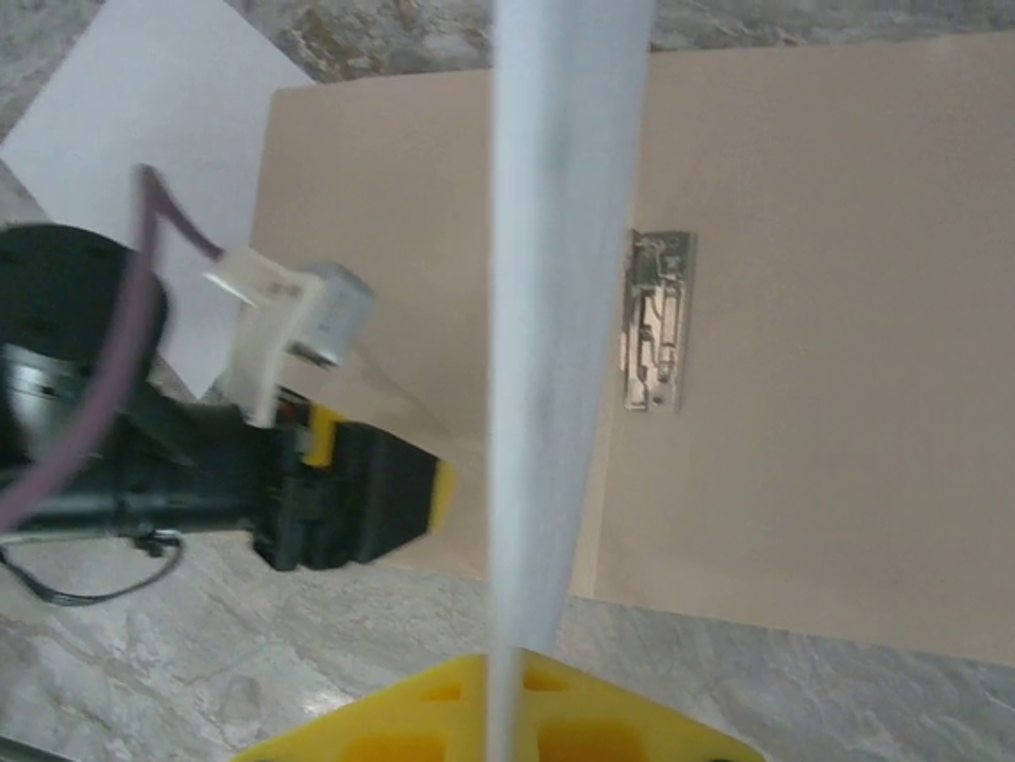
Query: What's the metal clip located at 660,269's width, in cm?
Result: 3.2
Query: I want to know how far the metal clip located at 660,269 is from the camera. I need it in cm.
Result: 38.0
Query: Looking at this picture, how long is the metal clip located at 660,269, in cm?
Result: 9.8
